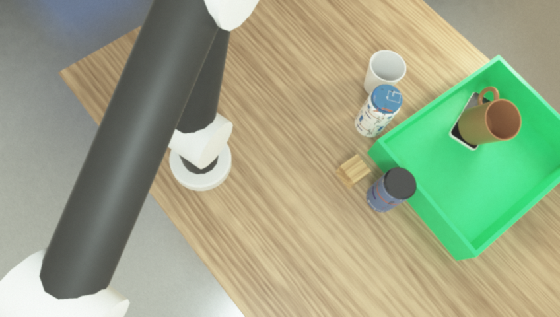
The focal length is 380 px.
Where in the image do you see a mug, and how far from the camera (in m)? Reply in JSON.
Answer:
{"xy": [496, 119], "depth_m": 0.895}

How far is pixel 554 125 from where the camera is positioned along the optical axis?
89.3cm

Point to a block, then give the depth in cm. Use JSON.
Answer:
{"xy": [352, 171], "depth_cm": 81.5}

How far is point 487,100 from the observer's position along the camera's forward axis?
0.953 metres

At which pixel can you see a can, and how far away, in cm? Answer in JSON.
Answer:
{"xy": [391, 189], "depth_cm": 73.0}

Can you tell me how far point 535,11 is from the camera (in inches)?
90.27

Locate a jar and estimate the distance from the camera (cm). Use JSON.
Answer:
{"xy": [378, 110], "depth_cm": 78.6}

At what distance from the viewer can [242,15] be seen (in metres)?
0.457

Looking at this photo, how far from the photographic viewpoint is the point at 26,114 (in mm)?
1789

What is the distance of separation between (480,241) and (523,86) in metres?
0.397

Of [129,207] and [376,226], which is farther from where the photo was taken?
[376,226]

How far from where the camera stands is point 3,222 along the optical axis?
5.300 ft

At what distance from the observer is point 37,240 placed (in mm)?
1603

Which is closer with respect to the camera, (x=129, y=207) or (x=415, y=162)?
(x=129, y=207)

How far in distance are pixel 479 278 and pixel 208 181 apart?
60.7cm

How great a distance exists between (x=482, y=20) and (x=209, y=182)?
7.012ft

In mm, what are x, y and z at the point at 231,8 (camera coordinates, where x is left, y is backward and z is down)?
(54, -423, -166)

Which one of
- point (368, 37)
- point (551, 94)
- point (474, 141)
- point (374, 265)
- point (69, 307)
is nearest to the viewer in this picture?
point (69, 307)

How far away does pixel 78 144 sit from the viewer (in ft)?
5.779

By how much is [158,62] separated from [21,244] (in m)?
1.594

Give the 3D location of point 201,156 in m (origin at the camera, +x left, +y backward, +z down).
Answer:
(0.131, -0.631, -0.004)
